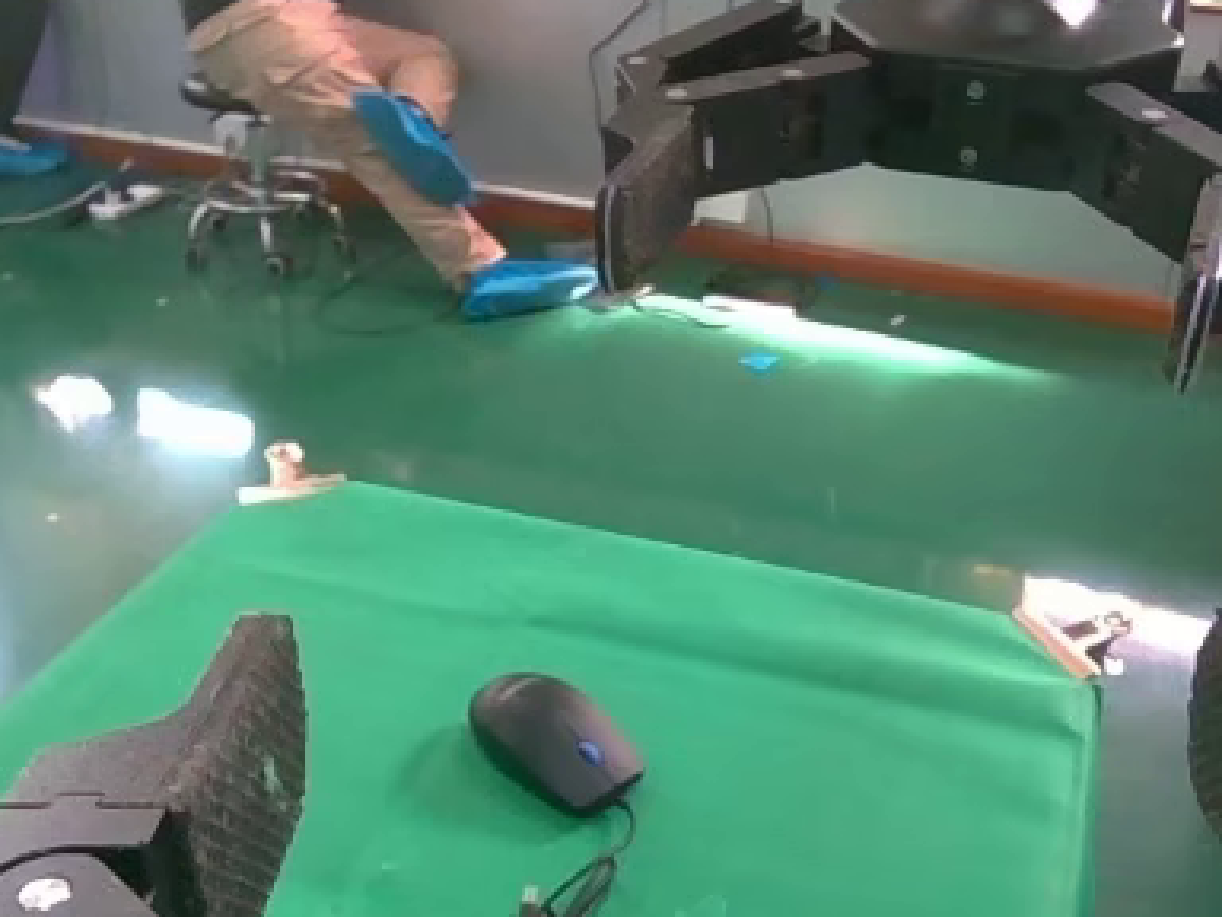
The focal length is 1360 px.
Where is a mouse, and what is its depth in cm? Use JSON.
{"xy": [555, 740], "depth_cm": 65.6}
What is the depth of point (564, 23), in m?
3.153
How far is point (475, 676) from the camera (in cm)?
70.3
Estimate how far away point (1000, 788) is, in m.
0.647
